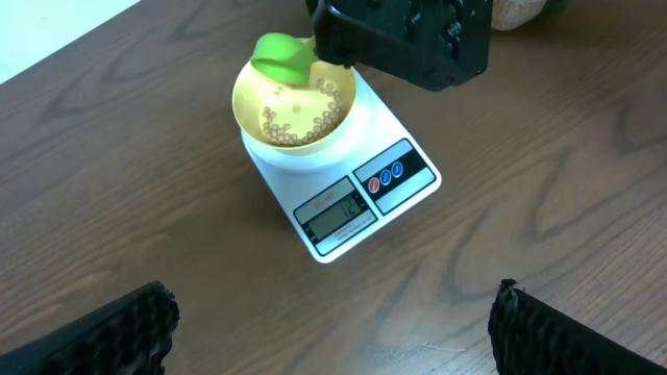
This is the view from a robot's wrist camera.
> What is the forward (approach-axis) distance from the jaw tips to the display at (346, 208)?
~0.227 m.
> does the scale at (346, 188) fall within 0.2 m of gripper tips
No.
> Is the display at (346, 208) sitting left or right of the fingertips?
Right.
